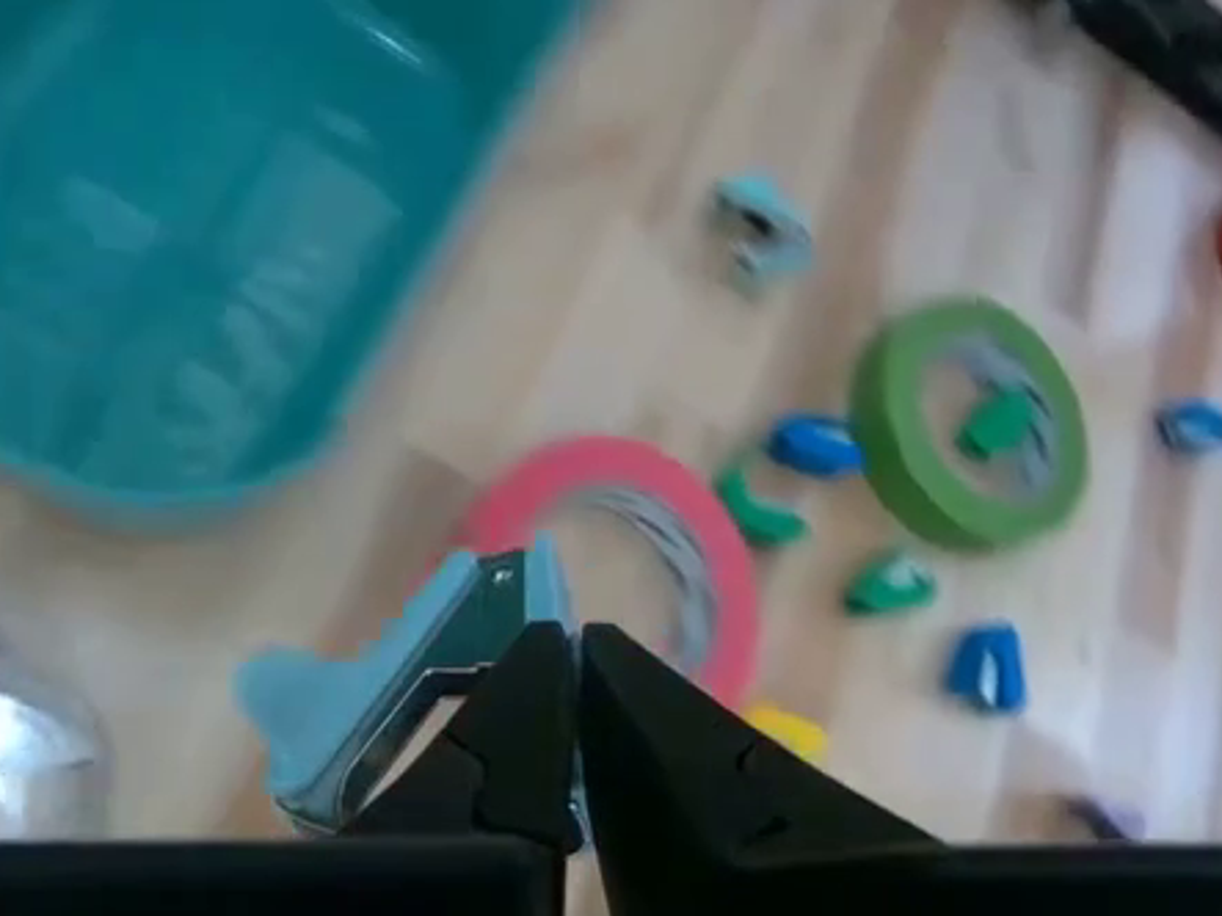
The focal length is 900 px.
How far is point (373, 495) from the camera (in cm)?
32.4
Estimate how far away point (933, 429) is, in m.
0.424
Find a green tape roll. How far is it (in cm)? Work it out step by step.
Location: (961, 514)
Edge pixels: (929, 306), (1008, 544)
Size in the image = sqrt((1008 - 929)^2 + (544 - 306)^2) = 251 px
Physical size ≈ 11.4 cm
Depth = focal length * physical size / size in the image = 900 * 11.4 / 251 = 40.9 cm
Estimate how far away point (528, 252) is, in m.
0.374
